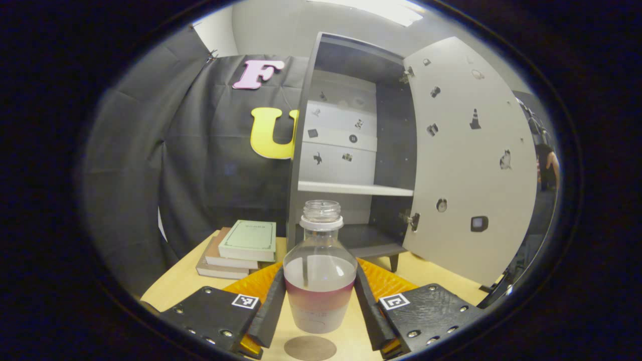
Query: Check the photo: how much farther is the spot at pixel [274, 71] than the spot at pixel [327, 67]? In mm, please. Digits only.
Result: 182
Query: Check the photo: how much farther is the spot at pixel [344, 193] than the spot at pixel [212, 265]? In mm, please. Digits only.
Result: 331
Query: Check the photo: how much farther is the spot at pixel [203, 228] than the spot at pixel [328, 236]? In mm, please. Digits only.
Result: 564
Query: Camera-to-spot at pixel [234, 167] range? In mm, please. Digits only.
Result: 720
